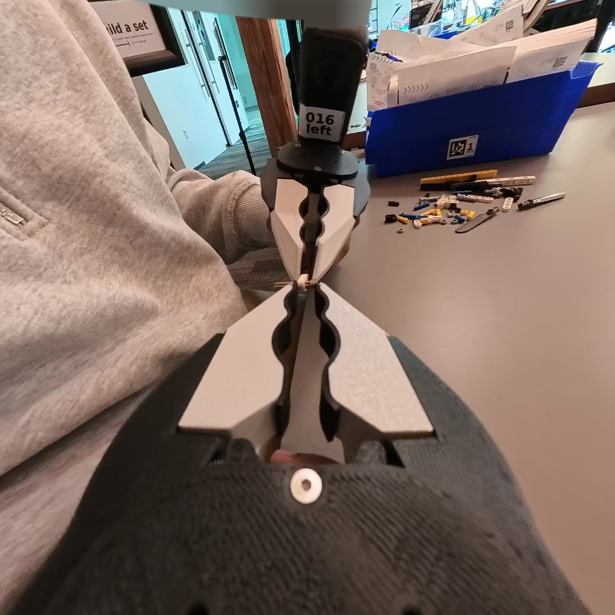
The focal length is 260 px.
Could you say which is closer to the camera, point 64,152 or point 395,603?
point 395,603

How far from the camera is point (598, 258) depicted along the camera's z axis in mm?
234

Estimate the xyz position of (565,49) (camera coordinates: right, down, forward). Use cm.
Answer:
(31.6, -31.5, 31.5)

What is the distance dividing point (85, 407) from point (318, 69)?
0.840ft

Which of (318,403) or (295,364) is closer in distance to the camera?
(318,403)

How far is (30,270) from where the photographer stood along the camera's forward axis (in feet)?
0.450

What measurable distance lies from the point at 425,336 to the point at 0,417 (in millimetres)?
256

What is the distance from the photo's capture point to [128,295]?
0.175m

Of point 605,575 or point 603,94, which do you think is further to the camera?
point 603,94

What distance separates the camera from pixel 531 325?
199 millimetres

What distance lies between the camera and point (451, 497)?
48 mm

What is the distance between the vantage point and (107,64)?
20.8 centimetres

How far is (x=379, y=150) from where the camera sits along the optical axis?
1.415 feet

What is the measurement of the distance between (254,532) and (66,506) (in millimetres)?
142

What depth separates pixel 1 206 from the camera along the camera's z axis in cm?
13.8

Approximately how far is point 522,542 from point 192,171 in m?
0.460

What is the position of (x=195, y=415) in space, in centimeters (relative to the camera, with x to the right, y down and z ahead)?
(-2.9, 2.8, 6.7)
